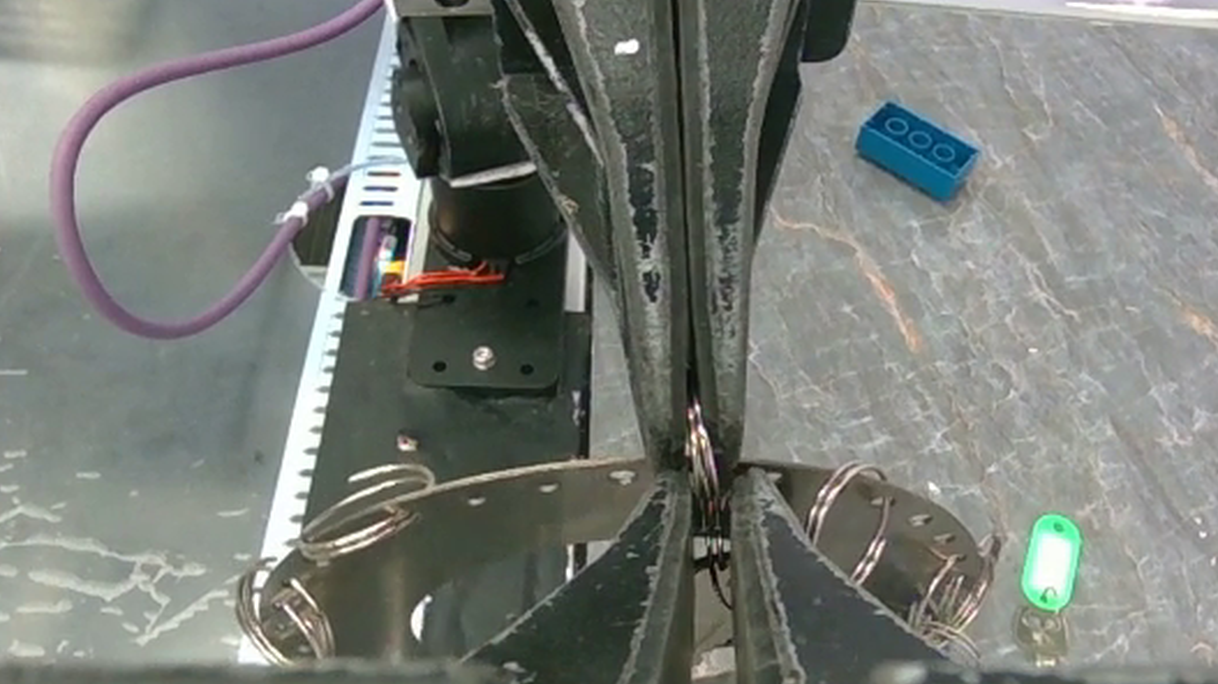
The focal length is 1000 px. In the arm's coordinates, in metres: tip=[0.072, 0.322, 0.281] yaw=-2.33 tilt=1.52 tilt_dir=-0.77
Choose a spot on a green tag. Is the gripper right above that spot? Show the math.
Green tag: at (1050, 567)
Going straight down, the gripper lands at: (712, 487)
Offset right in the image ≈ 0.184 m
Offset up in the image ≈ 0.120 m (measured parallel to the ground, though from here the point appears below the landing spot)
Image right, in the arm's axes = (cos(yaw), sin(yaw)) = (cos(-2.33), sin(-2.33)) = (-0.688, -0.725)
Image up, in the arm's axes = (-sin(yaw), cos(yaw)) = (0.725, -0.688)
Move = offset right · image right + offset up · image up = 0.184 · (-0.688, -0.725) + 0.120 · (0.725, -0.688) = (-0.040, -0.216) m
Target = tip + move = (0.072, 0.322) + (-0.040, -0.216) = (0.032, 0.106) m
Length of the move = √((-0.040)² + (-0.216)²) = 0.220 m
Lined up (within 0.02 m)? 0.220 ≥ 0.02, so no
